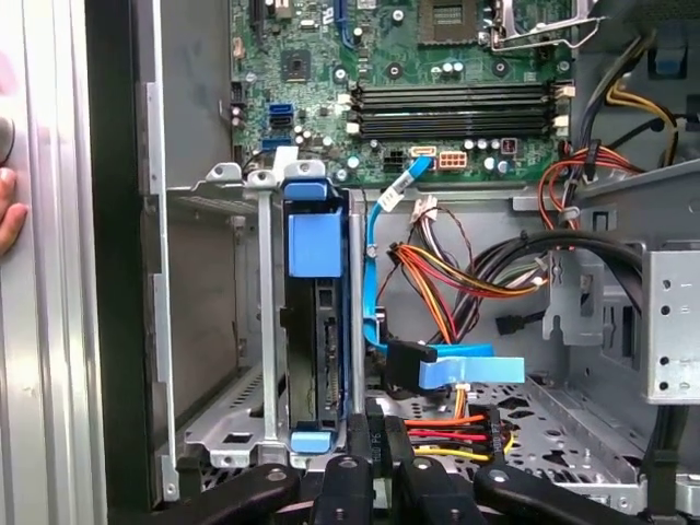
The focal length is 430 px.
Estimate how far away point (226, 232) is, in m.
0.32
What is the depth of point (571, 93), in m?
0.28
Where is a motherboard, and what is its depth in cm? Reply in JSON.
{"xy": [370, 84], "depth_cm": 31.0}
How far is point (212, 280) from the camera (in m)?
0.29
